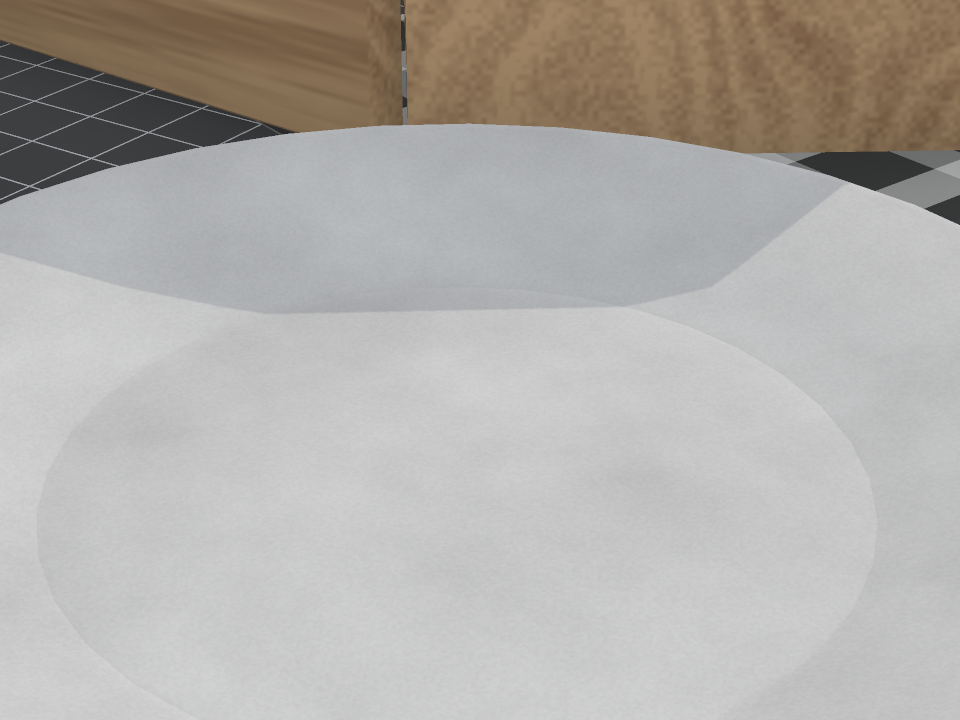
Q: Give me the depth of the spot at <35, 434>. [meters]
A: 0.306
Q: the depth at the spot at <430, 222>? [meters]
A: 0.378
Q: The spot at <192, 599> — depth? [meters]
A: 0.265
Q: In this picture, how far from the camera is the spot at <957, 380>? [meters]
A: 0.314
Q: For this image, is the camera closer to the spot at <826, 167> or not, when compared with the spot at <622, 564>?
A: No.
